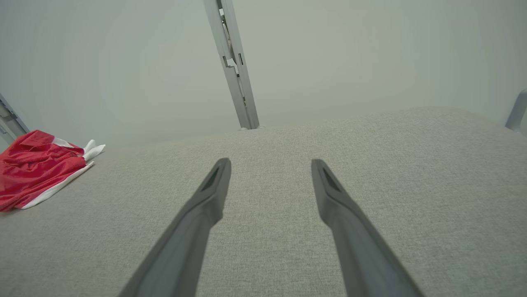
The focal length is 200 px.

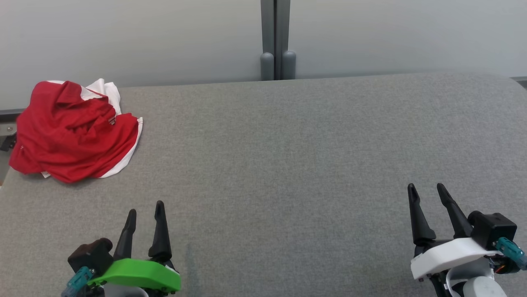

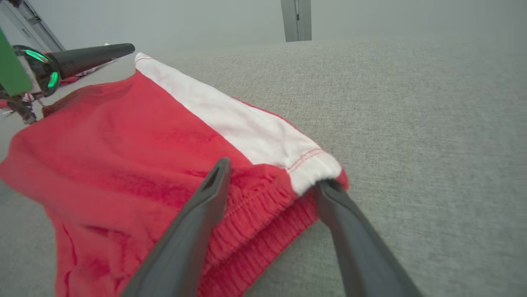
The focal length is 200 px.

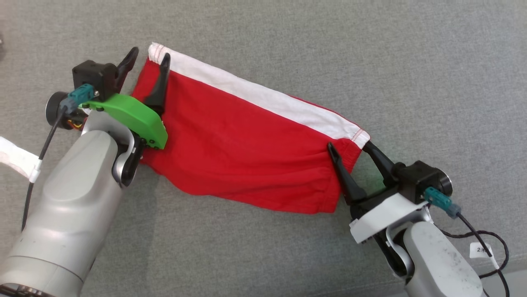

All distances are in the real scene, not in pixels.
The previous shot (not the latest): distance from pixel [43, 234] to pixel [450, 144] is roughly 288 mm
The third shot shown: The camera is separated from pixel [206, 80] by 247 mm.
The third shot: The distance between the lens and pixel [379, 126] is 142 mm.
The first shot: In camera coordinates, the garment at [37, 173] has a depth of 413 mm.
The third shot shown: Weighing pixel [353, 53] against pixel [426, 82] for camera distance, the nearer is pixel [426, 82].
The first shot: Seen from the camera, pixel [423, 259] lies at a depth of 175 mm.
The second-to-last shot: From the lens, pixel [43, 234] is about 142 mm away.
